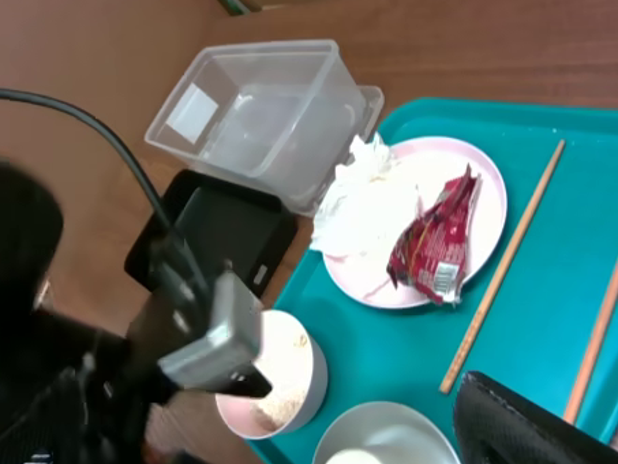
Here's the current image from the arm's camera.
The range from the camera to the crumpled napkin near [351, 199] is 19 inches.
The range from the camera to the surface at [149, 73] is 37 inches.
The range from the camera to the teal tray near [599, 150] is 15 inches.
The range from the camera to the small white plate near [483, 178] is 17 inches.
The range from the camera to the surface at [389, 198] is 18 inches.
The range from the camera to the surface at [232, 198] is 25 inches.
